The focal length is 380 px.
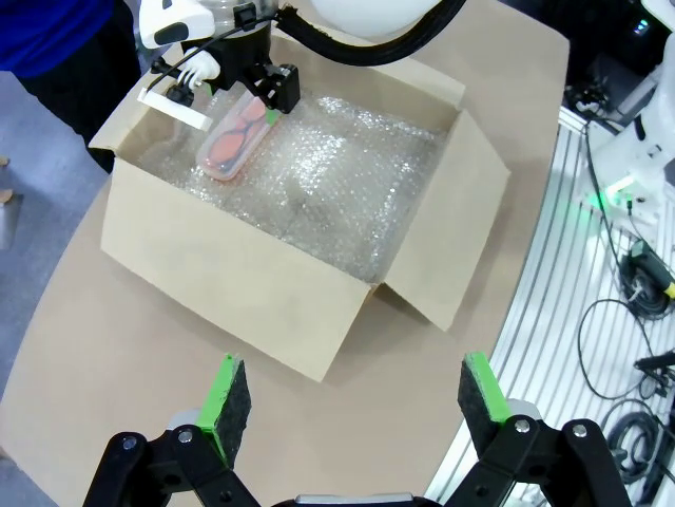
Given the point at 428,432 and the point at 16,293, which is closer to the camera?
the point at 428,432

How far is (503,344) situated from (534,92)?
0.45m

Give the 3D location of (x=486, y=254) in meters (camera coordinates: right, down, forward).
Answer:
(0.201, -0.007, 0.487)

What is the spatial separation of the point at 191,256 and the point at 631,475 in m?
0.90

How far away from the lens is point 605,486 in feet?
0.21

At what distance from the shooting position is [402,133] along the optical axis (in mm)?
509

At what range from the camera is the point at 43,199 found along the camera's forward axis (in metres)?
1.45

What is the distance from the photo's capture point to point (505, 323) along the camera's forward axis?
60.9 centimetres

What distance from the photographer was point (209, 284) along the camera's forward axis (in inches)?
16.14

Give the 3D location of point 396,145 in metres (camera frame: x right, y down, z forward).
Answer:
(0.082, -0.158, 0.510)

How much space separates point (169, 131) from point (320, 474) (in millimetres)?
488

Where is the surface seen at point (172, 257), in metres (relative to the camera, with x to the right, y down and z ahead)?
(-0.190, -0.002, 0.413)

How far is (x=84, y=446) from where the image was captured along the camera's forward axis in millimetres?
396

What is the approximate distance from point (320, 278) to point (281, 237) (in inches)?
4.73

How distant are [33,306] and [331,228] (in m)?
1.61

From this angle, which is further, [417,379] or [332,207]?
[332,207]

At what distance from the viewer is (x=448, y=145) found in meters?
0.41

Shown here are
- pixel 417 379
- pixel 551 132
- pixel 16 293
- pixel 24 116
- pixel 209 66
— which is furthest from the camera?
pixel 24 116

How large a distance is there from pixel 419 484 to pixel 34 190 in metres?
2.03

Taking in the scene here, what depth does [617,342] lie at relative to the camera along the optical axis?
23.74 inches

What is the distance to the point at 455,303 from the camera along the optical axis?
16.62 inches

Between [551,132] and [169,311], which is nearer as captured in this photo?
[169,311]

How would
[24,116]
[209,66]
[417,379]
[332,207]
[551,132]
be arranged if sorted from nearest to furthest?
[209,66]
[417,379]
[332,207]
[551,132]
[24,116]
